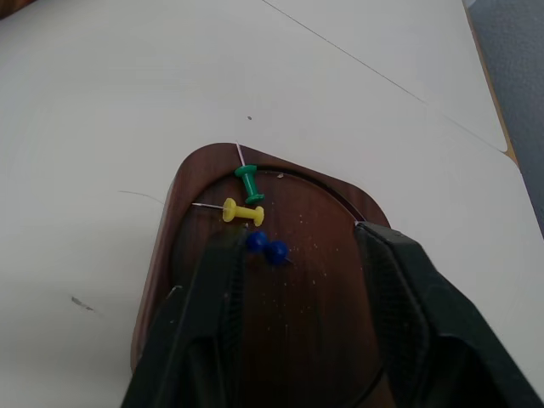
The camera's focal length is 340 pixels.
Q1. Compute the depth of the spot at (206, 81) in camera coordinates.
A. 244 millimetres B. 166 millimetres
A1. B

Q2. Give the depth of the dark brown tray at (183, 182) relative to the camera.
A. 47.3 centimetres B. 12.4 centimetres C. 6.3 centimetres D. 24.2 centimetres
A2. B

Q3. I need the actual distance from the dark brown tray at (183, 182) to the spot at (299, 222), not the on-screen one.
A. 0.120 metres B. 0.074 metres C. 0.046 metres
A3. C

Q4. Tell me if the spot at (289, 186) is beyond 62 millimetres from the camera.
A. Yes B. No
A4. A

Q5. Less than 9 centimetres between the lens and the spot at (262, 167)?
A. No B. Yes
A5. A

